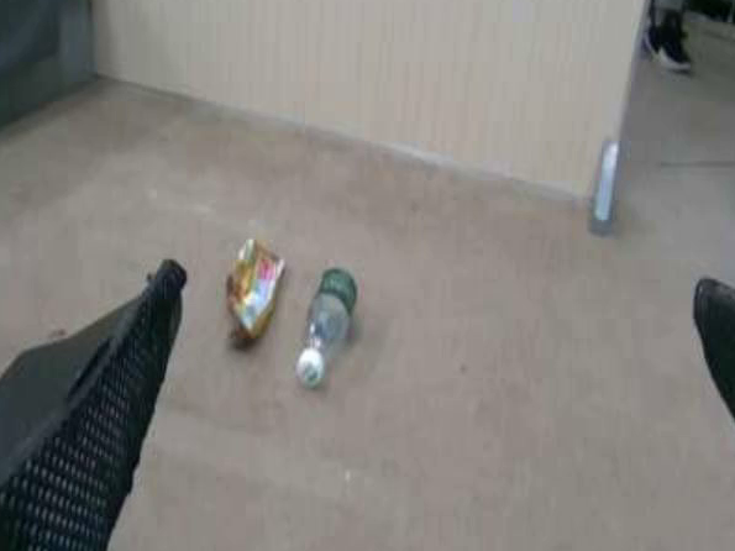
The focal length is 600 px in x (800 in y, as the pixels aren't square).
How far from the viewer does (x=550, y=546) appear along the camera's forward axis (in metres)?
0.63

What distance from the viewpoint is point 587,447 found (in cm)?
75.0

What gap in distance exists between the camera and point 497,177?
1.38 meters

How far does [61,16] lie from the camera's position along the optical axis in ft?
4.60

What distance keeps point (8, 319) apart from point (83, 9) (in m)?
0.83

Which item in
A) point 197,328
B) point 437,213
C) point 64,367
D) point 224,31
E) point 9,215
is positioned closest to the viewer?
point 64,367

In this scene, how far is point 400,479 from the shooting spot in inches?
26.97

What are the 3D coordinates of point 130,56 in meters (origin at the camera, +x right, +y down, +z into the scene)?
(-0.578, -0.402, 1.537)

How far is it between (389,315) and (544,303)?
0.27 m

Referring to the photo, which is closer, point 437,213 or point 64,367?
point 64,367

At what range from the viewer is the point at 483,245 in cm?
113.6

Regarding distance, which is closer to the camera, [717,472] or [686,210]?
[717,472]

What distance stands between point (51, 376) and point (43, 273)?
93.1cm

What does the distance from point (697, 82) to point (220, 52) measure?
6.194 ft

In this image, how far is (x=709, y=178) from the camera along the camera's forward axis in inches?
60.85

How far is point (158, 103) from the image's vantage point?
1510mm

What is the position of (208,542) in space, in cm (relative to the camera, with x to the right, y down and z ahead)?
(-15.6, 20.0, 60.1)

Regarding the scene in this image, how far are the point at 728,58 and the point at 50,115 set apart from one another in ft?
9.27

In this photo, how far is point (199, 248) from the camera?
1.02 meters

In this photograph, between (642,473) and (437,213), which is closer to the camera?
(642,473)

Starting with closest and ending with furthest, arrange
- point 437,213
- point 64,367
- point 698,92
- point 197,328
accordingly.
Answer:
point 64,367, point 197,328, point 437,213, point 698,92

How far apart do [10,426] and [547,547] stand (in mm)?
626

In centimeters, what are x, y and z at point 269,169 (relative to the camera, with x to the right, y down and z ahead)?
(-19.9, -16.2, 128.3)
